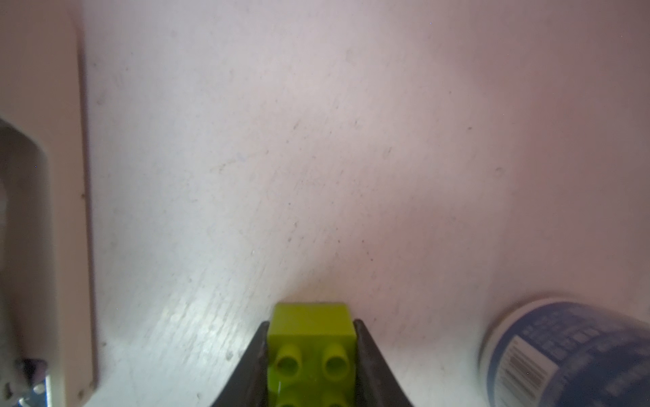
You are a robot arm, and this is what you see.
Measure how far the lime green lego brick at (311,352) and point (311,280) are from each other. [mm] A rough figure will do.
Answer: ~28 millimeters
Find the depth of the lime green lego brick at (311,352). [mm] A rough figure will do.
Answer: About 78 millimeters from the camera.
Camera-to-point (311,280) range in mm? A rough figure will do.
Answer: Maybe 101 millimeters.
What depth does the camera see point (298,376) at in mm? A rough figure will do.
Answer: About 77 millimeters from the camera.
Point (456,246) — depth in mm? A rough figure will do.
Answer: Maybe 102 millimeters.
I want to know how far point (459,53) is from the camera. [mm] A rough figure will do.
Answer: 93 millimeters or so.
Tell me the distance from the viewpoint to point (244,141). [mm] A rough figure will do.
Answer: 91 millimeters.
